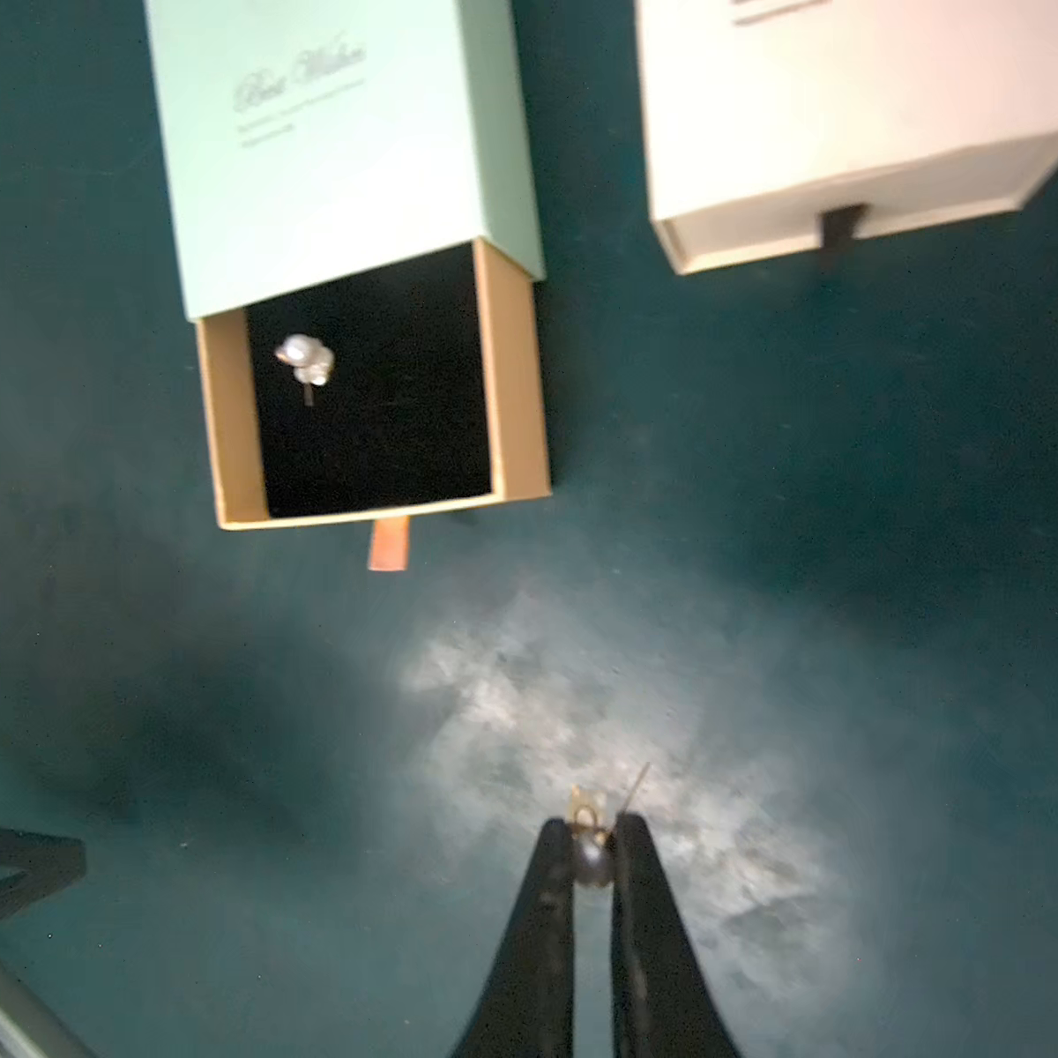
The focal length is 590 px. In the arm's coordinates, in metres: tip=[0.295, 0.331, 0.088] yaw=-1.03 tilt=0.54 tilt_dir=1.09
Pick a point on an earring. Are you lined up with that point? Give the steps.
Earring: at (304, 358)
Going straight down, the gripper lands at: (598, 867)
Error right in the picture ~ -0.096 m
Error up in the picture ~ 0.093 m
Picture right, in the arm's axes = (cos(yaw), sin(yaw)) = (cos(-1.03), sin(-1.03)) = (0.515, -0.857)
Picture up, in the arm's axes = (-sin(yaw), cos(yaw)) = (0.857, 0.515)
Move = error right * picture right + error up * picture up = -0.096 * (0.515, -0.857) + 0.093 * (0.857, 0.515) = (0.030, 0.130) m
Goal = tip + move = (0.295, 0.331) + (0.030, 0.130) = (0.325, 0.461) m
Distance to move = sqrt(0.030**2 + 0.130**2) = 0.133 m
Lined up (within 0.02 m)? 0.133 >= 0.02, so no
